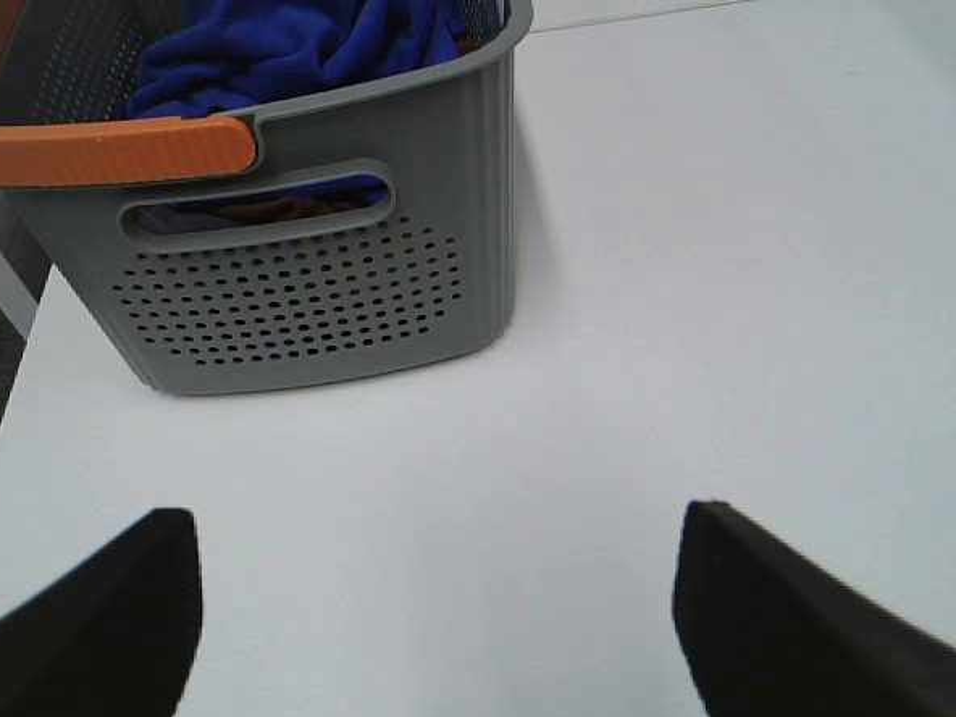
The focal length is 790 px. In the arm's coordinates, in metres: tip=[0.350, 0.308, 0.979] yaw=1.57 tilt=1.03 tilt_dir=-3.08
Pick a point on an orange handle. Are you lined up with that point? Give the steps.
Orange handle: at (84, 146)
Spot straight below the gripper: below the picture
Offset right in the picture ≈ -0.142 m
Offset up in the picture ≈ 0.206 m
Picture right, in the arm's axes = (cos(yaw), sin(yaw)) = (cos(1.57), sin(1.57)) = (0.001, 1.000)
Picture up, in the arm's axes = (-sin(yaw), cos(yaw)) = (-1.000, 0.001)
Move = offset right × picture right + offset up × picture up = -0.142 × (0.001, 1.000) + 0.206 × (-1.000, 0.001) = (-0.206, -0.142) m
New position = tip + move = (0.350, 0.308) + (-0.206, -0.142) = (0.144, 0.166) m
Distance to move = √((-0.206)² + (-0.142)²) = 0.250 m
Lined up (within 0.02 m)? 0.250 ≥ 0.02, so no
